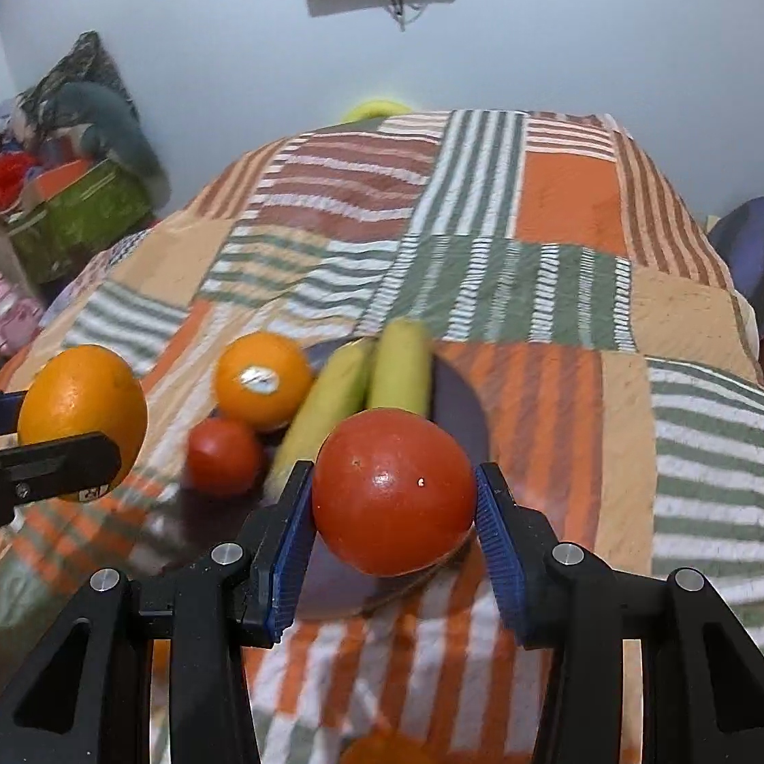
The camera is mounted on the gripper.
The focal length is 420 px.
Q: To slide the orange at (263,374) until it touches the red fruit at (391,491), which way, right or left, must the orange at (263,374) be pushed as seen in the image?
A: right
Q: A shout from the camera bounces off each object. Which of the orange at (263,374) or the red fruit at (391,491) sends its echo back quicker?
A: the red fruit
Q: Reading the photo as a north-up map, which of the red fruit at (391,491) or the orange at (263,374) would you reach first when walking in from its northern edge?
A: the orange
Q: If a sheet slid horizontally across the camera's lens and covered the red fruit at (391,491) before the orange at (263,374), which side did it come in from, left or right?
A: right
